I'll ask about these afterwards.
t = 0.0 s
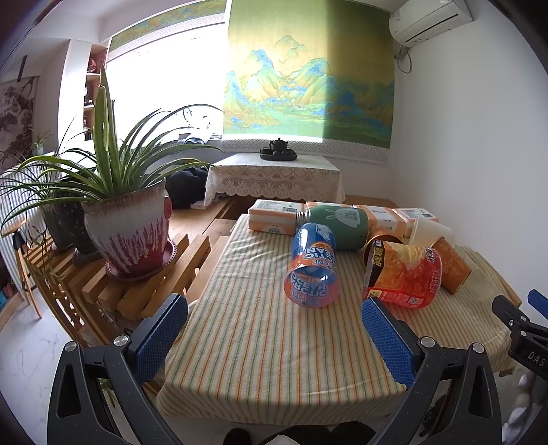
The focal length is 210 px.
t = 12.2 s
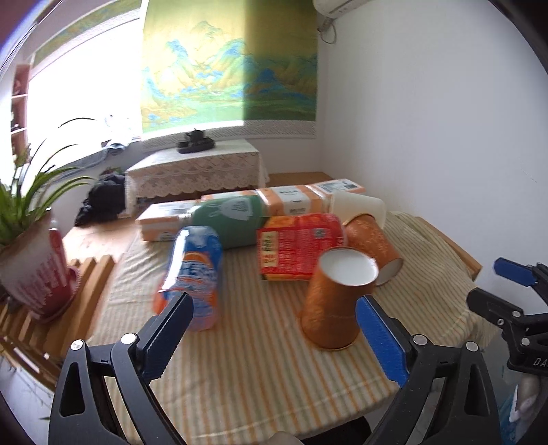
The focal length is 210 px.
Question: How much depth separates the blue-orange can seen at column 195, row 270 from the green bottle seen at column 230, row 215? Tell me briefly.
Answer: Just about 89 mm.

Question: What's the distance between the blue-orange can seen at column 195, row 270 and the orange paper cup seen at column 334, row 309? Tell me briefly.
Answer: 133 mm or so.

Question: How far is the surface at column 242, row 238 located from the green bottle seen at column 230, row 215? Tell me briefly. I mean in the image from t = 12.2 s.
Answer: They're about 38 mm apart.

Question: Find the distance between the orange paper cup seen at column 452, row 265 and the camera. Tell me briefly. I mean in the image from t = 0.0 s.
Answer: It's roughly 245 mm from the lens.

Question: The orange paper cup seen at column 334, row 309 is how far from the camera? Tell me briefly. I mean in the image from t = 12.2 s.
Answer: About 159 mm.

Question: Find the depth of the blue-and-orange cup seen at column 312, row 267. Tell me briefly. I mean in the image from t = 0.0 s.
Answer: 224 mm from the camera.

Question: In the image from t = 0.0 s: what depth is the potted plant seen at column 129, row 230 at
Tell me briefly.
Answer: It's roughly 238 mm from the lens.

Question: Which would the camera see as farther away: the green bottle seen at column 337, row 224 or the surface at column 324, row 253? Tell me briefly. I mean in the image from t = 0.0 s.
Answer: The more distant is the green bottle seen at column 337, row 224.

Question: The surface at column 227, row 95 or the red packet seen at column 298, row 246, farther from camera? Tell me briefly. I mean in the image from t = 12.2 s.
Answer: That would be the surface at column 227, row 95.

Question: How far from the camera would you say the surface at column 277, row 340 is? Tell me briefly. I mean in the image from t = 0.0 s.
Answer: 204 mm.

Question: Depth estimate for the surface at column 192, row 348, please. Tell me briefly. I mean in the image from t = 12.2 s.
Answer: 177 mm, roughly.

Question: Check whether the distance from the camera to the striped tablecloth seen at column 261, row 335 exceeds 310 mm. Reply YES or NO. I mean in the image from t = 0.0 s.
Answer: NO

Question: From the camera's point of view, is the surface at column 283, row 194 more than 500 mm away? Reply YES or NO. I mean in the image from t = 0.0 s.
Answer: YES

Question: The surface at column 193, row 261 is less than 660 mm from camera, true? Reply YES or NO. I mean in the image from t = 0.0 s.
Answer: YES

